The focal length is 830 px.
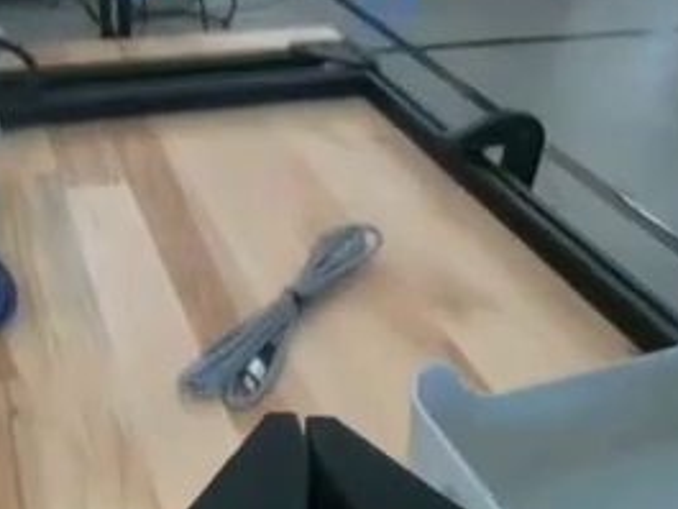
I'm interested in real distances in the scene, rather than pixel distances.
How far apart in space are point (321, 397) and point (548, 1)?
12.628 feet

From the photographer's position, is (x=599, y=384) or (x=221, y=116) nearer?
(x=599, y=384)

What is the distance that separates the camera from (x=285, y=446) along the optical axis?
0.308ft

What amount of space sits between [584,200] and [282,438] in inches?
94.83

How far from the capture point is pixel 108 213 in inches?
19.69

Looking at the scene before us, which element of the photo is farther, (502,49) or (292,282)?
(502,49)

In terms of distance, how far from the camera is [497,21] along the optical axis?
3.644 m

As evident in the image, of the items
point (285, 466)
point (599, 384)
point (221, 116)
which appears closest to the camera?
point (285, 466)

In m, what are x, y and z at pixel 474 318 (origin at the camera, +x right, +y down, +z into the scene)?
(0.070, 0.035, 0.454)

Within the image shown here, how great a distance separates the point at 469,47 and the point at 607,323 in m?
3.029

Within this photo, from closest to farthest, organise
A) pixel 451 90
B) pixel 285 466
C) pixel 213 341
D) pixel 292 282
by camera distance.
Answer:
1. pixel 285 466
2. pixel 213 341
3. pixel 292 282
4. pixel 451 90

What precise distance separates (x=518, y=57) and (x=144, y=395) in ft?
10.204

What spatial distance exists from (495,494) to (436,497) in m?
0.268

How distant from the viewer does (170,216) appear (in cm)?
50.5

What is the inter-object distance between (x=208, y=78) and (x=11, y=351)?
1.102 ft

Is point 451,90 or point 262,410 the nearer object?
point 262,410

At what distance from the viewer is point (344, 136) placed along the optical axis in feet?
2.044

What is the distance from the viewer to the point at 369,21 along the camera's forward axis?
136.81 inches

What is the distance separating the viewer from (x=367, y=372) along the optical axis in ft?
1.333

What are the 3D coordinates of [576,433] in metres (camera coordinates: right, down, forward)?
(0.095, 0.073, 0.348)

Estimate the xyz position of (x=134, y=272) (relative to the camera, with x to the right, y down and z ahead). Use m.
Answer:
(-0.114, 0.010, 0.452)

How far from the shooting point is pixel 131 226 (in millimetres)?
492

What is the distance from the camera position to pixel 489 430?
12.75 inches
